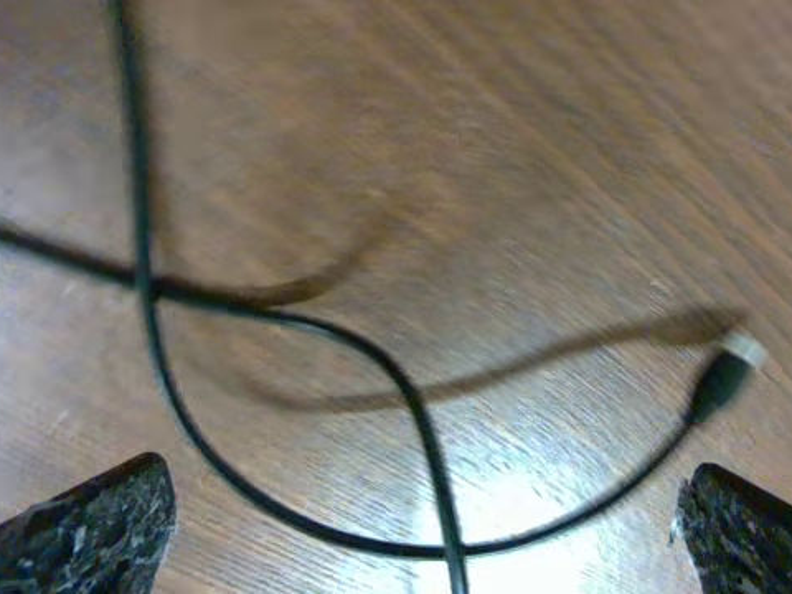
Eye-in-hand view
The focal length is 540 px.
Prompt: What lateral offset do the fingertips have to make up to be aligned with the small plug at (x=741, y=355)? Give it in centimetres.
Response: Right by 8.3 centimetres

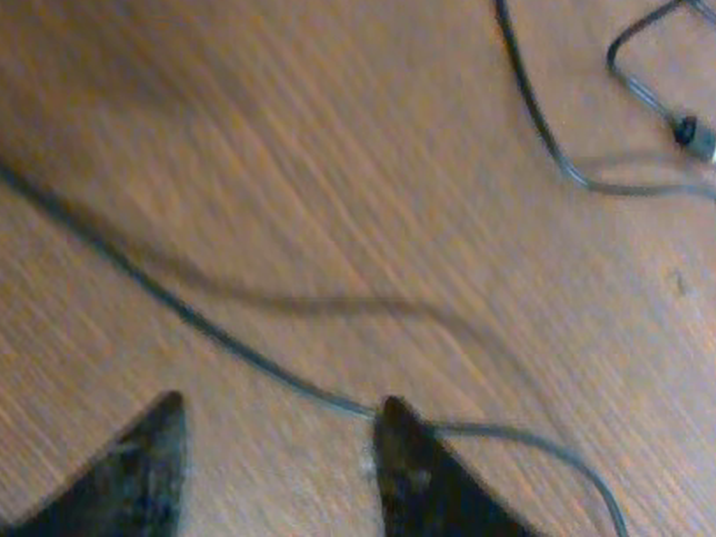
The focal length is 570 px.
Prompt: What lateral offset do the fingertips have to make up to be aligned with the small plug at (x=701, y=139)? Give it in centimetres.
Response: Right by 18.3 centimetres

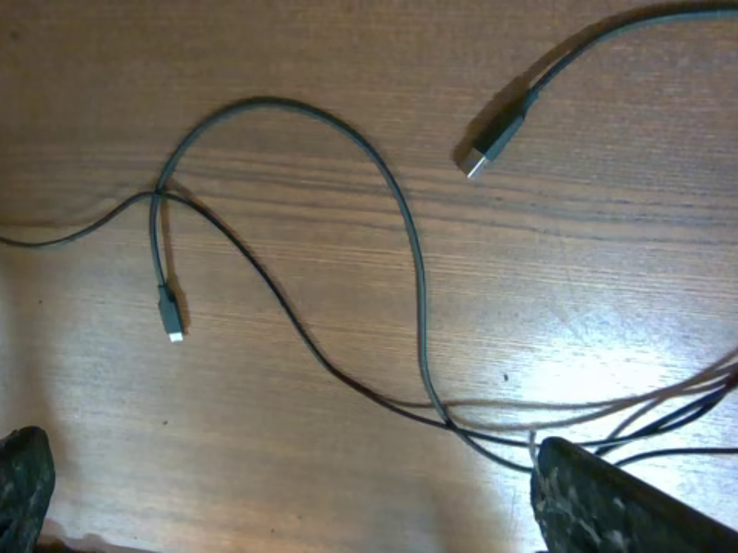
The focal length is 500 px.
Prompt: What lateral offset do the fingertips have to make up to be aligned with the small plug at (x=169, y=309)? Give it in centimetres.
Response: Left by 8.4 centimetres

